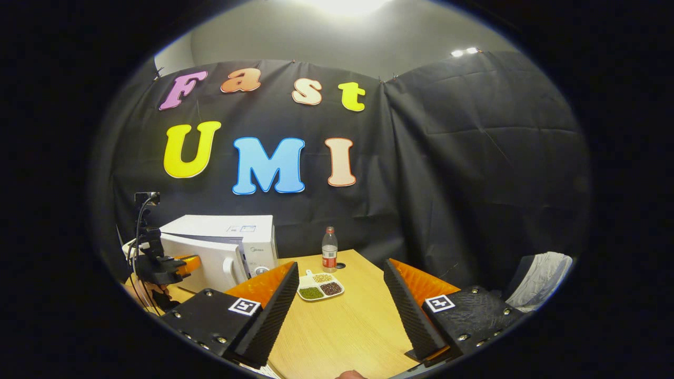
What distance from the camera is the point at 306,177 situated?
0.80 m

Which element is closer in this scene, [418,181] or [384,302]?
[384,302]

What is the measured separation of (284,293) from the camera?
0.308ft

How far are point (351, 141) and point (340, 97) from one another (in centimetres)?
34.5

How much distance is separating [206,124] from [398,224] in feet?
4.00

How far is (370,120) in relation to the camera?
0.95 m

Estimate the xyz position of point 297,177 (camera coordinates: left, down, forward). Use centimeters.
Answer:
(19.4, -8.2, 77.9)

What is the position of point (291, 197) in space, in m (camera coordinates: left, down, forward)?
(0.219, 0.025, 0.768)

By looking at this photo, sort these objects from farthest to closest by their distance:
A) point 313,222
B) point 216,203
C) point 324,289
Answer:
point 313,222, point 216,203, point 324,289

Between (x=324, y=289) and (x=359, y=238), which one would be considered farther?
(x=359, y=238)

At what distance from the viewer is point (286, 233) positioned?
2.465ft

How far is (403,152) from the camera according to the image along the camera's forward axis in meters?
0.89

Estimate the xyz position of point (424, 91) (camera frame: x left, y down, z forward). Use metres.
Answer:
(-0.500, -0.667, 0.721)

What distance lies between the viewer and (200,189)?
57.1 centimetres

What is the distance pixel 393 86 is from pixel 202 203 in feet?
4.54

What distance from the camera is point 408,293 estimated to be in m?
0.08

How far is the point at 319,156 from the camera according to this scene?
0.83 m

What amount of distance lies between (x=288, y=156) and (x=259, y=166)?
14.5 centimetres

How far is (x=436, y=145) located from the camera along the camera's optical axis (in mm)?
726

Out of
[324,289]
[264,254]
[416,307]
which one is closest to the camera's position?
[416,307]

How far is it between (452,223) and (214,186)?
115.3cm

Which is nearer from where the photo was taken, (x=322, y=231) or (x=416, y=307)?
(x=416, y=307)

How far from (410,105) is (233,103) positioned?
99.4cm
